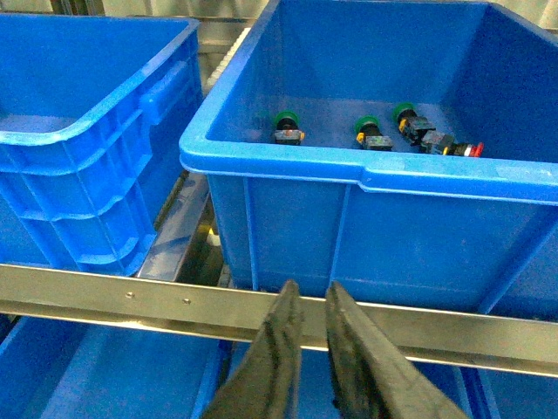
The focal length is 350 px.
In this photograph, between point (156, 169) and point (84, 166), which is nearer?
point (84, 166)

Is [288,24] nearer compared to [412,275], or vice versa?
[412,275]

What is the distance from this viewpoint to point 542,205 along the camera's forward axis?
217 mm

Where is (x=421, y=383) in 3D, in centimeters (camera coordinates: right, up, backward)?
(2.6, -3.1, -6.3)

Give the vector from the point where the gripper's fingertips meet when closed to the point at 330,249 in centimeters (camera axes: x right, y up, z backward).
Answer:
(3.2, -0.6, -16.9)

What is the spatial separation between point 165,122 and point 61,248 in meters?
0.167

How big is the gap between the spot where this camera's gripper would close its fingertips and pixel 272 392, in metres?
0.043

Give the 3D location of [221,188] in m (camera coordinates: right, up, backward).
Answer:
(-0.040, 0.017, -0.244)

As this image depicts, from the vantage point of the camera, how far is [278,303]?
0.277ft

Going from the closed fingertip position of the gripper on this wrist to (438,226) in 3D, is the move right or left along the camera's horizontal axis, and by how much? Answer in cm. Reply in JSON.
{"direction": "right", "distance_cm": 10.2}

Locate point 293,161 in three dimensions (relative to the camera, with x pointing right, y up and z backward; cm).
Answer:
(0.9, 3.2, -20.9)

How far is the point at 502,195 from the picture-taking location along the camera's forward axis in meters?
0.203

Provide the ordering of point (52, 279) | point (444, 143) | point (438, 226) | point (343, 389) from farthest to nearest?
point (444, 143) → point (52, 279) → point (438, 226) → point (343, 389)

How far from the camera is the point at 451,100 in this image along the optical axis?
0.634 metres

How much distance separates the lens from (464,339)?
0.961 feet

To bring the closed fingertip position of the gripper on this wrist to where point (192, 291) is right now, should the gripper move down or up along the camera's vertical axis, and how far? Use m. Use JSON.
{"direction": "down", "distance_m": 0.045}

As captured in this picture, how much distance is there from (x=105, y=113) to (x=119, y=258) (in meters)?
0.131

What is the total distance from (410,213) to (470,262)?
3.01 inches

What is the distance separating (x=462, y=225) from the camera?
0.238 m

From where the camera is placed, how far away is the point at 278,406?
0.059m

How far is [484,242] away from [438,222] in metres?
0.041

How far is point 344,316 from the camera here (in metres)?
0.080

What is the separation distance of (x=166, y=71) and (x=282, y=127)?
0.696ft

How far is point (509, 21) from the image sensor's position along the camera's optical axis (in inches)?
19.04

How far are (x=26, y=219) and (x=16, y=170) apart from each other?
0.187ft

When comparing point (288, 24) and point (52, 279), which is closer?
point (52, 279)

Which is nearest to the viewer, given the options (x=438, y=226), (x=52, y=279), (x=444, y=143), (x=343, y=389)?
(x=343, y=389)
